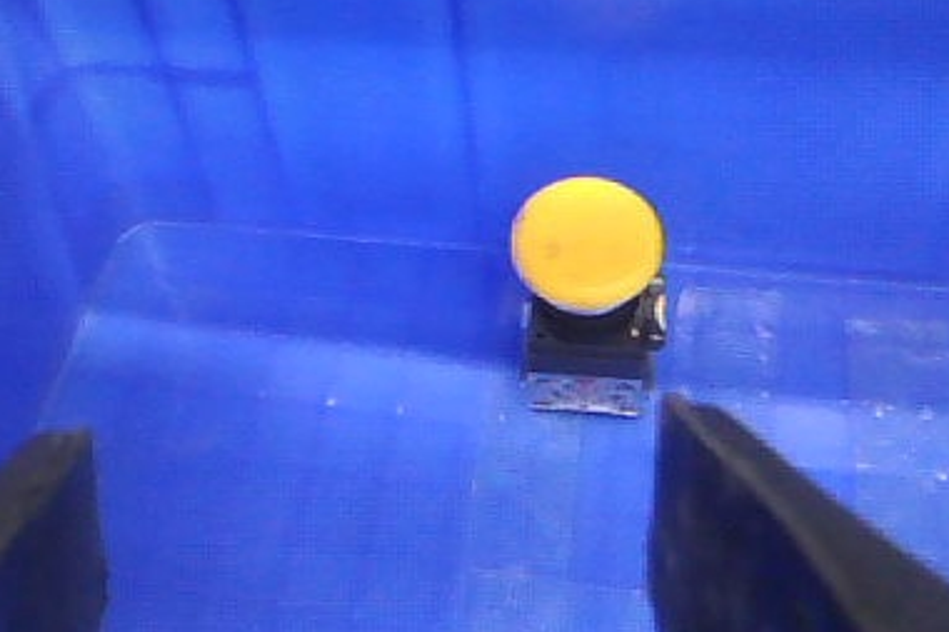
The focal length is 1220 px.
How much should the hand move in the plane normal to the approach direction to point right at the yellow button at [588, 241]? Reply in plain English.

The in-plane displacement from the gripper axis to the yellow button at [588, 241] amounts to 5.7cm to the right and 5.1cm down.

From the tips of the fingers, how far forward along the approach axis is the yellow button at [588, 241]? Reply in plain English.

Along the tool axis, the yellow button at [588, 241] sits beyond the tool tip by 17.9cm.

